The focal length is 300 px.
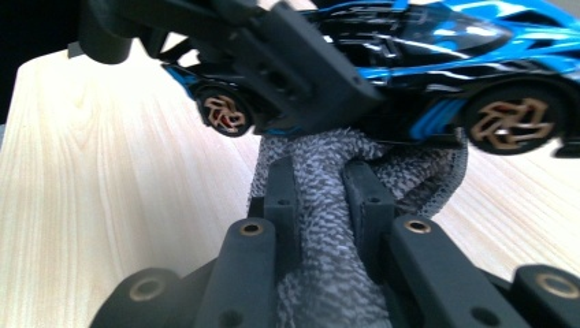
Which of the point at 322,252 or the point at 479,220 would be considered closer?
the point at 322,252

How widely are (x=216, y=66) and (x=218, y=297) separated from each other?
7.7 cm

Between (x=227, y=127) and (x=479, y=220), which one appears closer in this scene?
(x=227, y=127)

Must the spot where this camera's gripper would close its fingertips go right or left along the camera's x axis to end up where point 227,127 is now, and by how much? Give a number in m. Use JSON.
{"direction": "left", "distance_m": 0.033}

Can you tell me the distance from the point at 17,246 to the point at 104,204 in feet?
0.193

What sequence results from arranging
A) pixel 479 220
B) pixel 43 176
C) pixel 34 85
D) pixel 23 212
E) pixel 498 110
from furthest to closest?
pixel 34 85 > pixel 43 176 > pixel 23 212 > pixel 479 220 > pixel 498 110

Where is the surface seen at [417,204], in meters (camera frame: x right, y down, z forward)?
(0.047, 0.015, 0.109)

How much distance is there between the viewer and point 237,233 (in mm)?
69

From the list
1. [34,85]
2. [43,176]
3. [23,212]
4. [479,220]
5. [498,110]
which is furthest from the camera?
[34,85]

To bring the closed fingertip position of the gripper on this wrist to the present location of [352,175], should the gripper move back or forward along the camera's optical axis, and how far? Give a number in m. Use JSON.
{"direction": "back", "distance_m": 0.025}

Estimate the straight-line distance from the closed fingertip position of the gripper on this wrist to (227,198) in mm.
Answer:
118

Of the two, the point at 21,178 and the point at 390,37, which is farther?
the point at 21,178

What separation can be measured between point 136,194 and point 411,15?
21.6cm

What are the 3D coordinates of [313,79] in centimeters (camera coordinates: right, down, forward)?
(0.7, -2.3, 8.0)

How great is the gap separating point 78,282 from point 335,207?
185mm

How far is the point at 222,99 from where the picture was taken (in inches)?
4.25

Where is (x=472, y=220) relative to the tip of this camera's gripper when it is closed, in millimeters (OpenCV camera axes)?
(107, 30, 75)

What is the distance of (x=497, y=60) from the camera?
75mm

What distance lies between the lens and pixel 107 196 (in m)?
0.227

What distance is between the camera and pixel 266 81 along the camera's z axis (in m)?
0.081

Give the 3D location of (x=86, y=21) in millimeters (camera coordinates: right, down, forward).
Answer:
(-91, -64, 133)

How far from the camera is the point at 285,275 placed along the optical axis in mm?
77

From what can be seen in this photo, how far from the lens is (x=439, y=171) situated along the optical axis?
104 millimetres

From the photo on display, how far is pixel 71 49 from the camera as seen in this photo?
41.4cm

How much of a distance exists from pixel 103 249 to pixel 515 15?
246 mm

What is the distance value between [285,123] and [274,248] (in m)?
0.052

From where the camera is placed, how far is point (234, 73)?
0.328 feet
